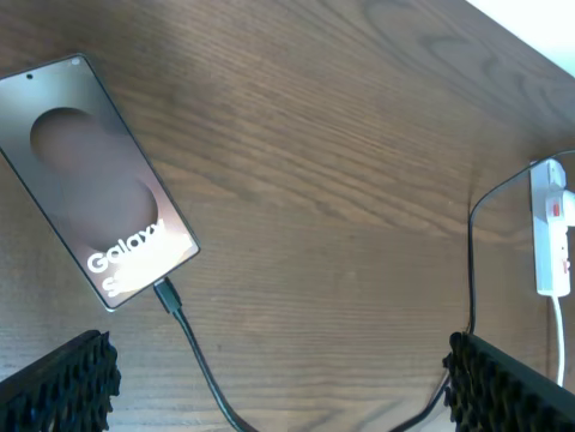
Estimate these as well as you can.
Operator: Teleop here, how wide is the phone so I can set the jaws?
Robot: about 7.5 cm
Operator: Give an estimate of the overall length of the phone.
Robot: about 16.1 cm
